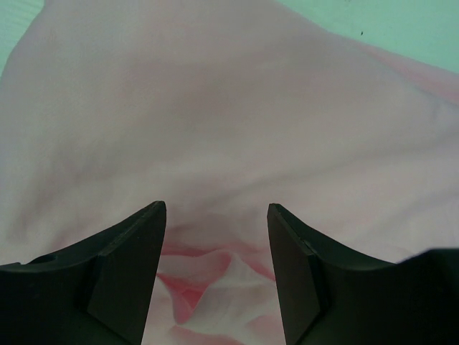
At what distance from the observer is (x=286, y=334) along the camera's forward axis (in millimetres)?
105

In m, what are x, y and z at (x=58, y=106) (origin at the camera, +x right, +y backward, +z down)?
(-0.098, -0.162, -0.041)

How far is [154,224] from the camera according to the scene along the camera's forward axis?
5.22 inches

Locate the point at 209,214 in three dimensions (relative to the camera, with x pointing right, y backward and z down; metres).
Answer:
(-0.011, -0.182, 0.024)

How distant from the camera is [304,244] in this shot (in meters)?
0.088

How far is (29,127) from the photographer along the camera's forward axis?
0.523ft

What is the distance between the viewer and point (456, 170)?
22.5 centimetres

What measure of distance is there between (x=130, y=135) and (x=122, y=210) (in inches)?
1.81

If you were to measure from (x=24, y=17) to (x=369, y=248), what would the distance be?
0.275 meters

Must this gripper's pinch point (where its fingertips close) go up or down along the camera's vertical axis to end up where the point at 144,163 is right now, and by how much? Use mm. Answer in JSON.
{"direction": "up", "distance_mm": 25}

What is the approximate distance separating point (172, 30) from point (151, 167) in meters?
0.082

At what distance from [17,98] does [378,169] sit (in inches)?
9.43

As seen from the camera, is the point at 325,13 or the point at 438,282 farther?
the point at 325,13

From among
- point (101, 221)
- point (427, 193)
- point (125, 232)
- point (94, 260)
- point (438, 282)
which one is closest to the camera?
point (438, 282)

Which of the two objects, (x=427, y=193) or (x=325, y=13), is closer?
(x=325, y=13)

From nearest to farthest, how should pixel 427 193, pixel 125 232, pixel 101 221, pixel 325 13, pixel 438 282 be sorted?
pixel 438 282
pixel 125 232
pixel 101 221
pixel 325 13
pixel 427 193

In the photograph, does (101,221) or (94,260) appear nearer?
(94,260)

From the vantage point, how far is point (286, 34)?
18.1cm

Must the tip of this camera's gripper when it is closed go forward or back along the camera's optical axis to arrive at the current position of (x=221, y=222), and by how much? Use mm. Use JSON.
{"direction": "forward", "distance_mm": 34}

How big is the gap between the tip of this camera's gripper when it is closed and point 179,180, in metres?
0.039

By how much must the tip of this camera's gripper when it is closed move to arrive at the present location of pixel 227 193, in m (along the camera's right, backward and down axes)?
(0.006, -0.031, -0.006)

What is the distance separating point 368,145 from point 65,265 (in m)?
0.201

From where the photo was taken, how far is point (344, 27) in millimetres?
190

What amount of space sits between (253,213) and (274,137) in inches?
2.06

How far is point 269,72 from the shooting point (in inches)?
7.18

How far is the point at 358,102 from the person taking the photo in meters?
0.197

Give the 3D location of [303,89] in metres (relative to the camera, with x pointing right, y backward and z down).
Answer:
(0.051, -0.188, -0.059)
